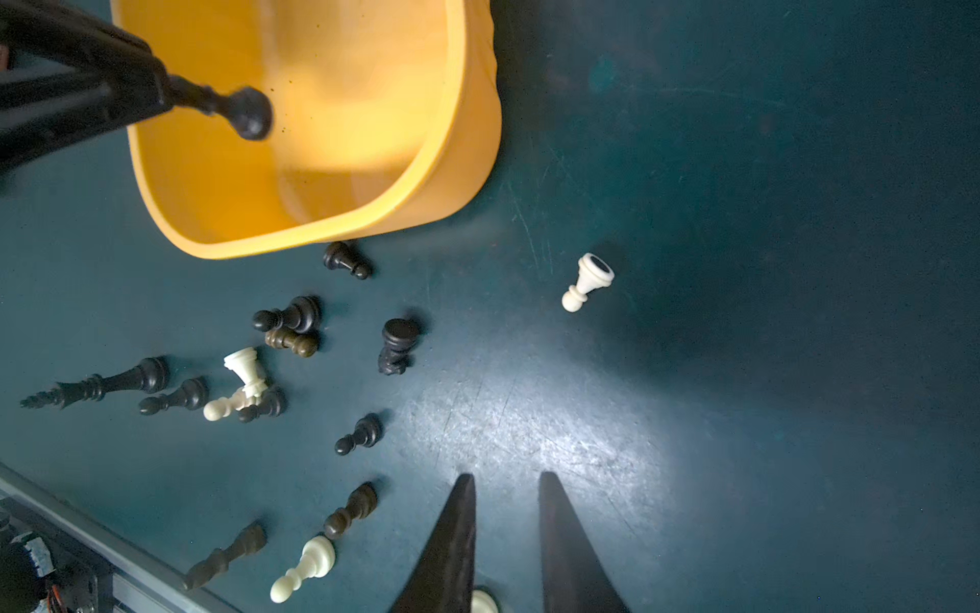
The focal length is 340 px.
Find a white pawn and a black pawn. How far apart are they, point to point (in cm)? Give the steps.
White pawn: at (597, 275), depth ≈ 14.3 cm
Black pawn: at (365, 435), depth ≈ 19.5 cm
Gap across the image ≈ 14.1 cm
Depth gap = 19.5 - 14.3 = 5.2 cm
Straight-line distance = sqrt(gap across the image^2 + depth gap^2) = sqrt(14.1^2 + 5.2^2) = 15.0 cm
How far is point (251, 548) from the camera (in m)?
0.23
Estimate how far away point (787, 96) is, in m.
0.13
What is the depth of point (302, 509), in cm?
22.5
